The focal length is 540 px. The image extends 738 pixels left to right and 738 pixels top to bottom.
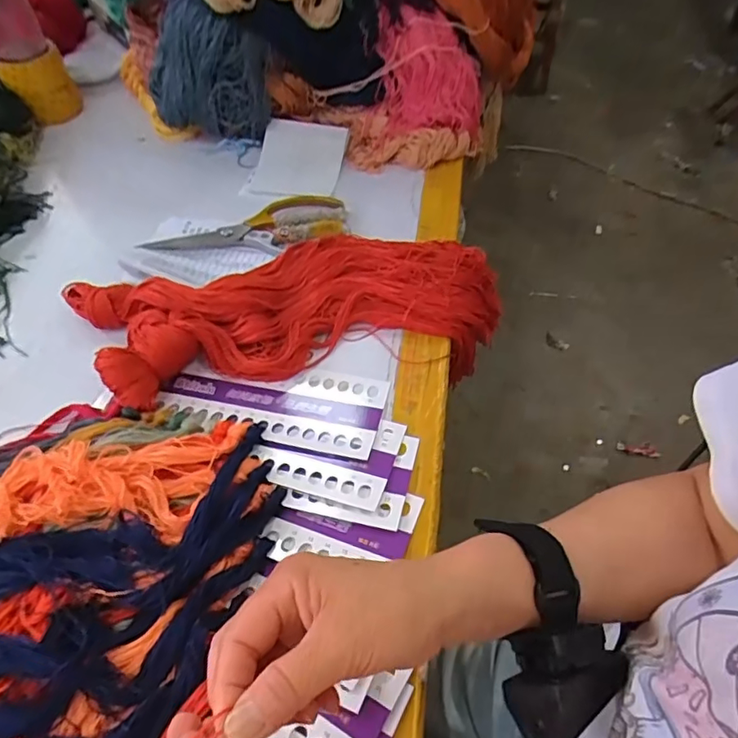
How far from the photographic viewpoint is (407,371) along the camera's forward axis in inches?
19.17

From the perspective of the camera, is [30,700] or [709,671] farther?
[30,700]

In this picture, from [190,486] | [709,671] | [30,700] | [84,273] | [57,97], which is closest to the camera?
[709,671]

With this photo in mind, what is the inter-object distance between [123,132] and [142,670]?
2.357 ft

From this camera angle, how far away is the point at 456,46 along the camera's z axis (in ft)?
2.372

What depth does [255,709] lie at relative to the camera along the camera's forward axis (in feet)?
0.676

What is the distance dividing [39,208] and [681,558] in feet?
2.390

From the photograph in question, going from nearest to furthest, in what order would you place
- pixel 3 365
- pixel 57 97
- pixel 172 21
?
1. pixel 3 365
2. pixel 172 21
3. pixel 57 97

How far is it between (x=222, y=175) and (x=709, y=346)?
133.1 cm

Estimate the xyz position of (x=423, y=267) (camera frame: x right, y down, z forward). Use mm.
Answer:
(52, -96, 522)

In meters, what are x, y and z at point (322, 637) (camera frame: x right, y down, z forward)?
(-0.019, 0.111, 0.218)

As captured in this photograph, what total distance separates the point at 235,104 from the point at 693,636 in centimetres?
72.1

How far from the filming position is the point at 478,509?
1058mm

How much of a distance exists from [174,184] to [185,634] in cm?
54.4

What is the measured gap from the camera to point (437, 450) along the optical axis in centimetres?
43.8

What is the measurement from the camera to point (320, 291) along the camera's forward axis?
0.522m

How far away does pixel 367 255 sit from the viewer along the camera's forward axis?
0.546 metres

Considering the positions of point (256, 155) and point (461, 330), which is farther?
point (256, 155)

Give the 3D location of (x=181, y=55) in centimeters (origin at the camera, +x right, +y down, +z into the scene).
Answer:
(-22.3, -37.2, 68.1)

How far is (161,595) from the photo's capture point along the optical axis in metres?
0.334

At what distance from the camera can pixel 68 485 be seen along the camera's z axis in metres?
0.379

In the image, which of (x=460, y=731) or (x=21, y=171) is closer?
(x=460, y=731)

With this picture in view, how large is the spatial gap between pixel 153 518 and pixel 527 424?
1017mm
